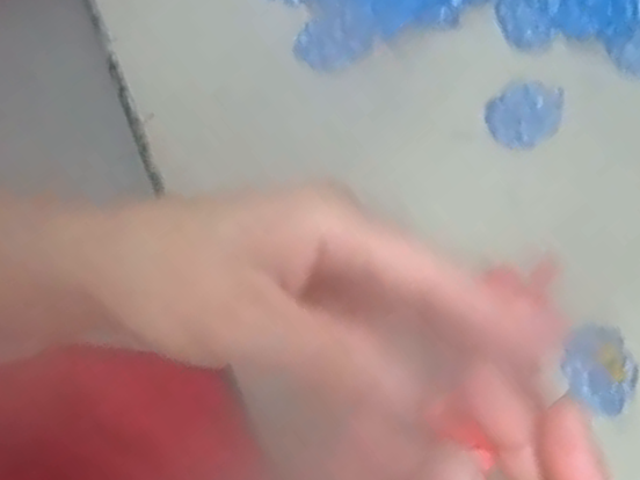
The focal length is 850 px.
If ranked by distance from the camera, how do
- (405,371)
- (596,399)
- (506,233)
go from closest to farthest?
(405,371)
(596,399)
(506,233)

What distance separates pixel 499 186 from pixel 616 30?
97 mm

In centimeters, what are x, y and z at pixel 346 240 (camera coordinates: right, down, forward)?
(0.8, 0.0, 24.7)

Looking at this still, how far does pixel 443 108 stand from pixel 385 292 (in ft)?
0.645

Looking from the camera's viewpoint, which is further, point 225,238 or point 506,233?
point 506,233

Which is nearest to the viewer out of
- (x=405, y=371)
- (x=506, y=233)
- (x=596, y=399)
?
(x=405, y=371)

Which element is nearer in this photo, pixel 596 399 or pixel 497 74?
pixel 596 399

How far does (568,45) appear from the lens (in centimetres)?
41.9

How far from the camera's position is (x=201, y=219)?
0.826ft

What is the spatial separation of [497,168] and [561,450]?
0.703 ft

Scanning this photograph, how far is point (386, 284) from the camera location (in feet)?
0.808

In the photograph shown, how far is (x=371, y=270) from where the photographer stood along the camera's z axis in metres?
0.247

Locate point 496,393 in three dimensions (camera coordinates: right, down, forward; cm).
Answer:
(4.9, 4.3, 23.6)

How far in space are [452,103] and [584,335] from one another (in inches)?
5.08

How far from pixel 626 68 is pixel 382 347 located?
25.3 centimetres

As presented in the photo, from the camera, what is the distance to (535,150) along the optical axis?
1.346ft

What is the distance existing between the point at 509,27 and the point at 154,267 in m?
0.251

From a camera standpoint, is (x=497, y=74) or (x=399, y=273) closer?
(x=399, y=273)

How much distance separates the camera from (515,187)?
1.347 ft

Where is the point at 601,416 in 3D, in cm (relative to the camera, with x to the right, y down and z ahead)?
(12.3, 7.7, 36.9)

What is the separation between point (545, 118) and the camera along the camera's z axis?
0.411m

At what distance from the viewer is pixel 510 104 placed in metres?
0.414

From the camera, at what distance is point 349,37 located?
43.1 cm
